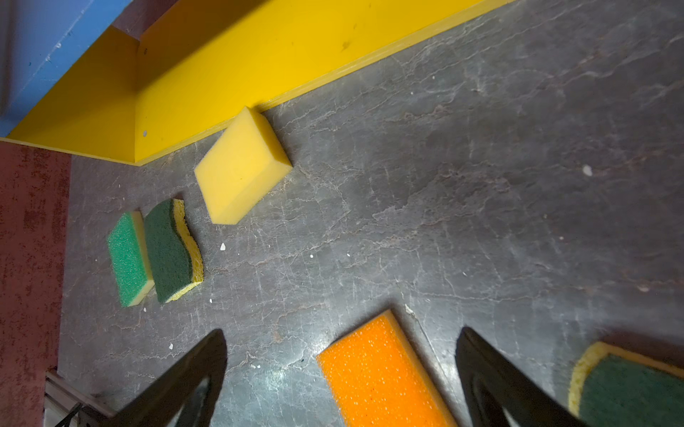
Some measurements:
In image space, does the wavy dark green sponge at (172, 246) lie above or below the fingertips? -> above
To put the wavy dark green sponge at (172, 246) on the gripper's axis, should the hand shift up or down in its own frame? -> down
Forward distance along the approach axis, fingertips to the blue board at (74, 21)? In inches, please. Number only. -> 4.6
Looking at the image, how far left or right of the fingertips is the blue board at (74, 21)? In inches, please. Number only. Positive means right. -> -6.5
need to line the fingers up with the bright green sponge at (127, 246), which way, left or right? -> left
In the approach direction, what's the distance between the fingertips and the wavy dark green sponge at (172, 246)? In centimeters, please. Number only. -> 18.0
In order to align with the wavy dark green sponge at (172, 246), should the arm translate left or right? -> left
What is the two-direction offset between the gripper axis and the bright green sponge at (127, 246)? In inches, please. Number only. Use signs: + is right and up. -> -12.3, -4.6
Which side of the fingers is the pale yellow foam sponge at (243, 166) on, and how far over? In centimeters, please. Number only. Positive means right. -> -9.4
